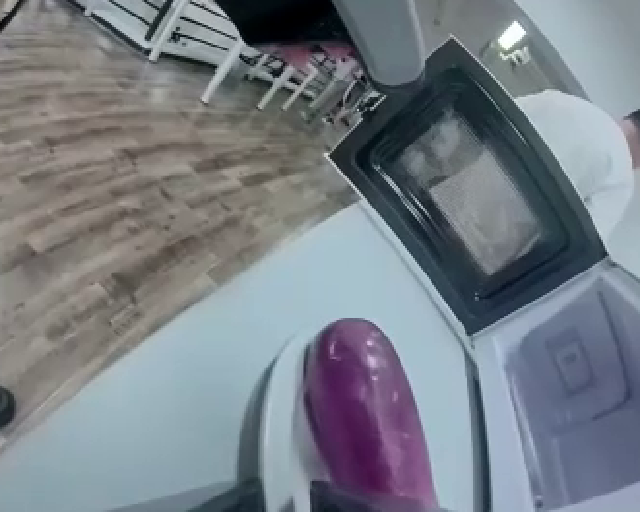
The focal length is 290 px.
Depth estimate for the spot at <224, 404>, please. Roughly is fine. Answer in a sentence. The distance from the camera to the spot at <224, 404> is 113 millimeters.
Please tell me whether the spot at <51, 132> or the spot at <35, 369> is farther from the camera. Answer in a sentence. Checking the spot at <51, 132> against the spot at <35, 369>, the farther from the camera turns out to be the spot at <51, 132>.
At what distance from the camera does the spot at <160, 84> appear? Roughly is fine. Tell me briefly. The spot at <160, 84> sits 2240 millimeters from the camera.
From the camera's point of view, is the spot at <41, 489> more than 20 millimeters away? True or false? True.
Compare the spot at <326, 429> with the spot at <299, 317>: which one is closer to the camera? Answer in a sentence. Of the spot at <299, 317> and the spot at <326, 429>, the one nearer the lens is the spot at <326, 429>.
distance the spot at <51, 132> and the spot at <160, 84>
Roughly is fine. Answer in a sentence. A string stretched from the spot at <51, 132> to the spot at <160, 84> would measure 1433 millimeters.
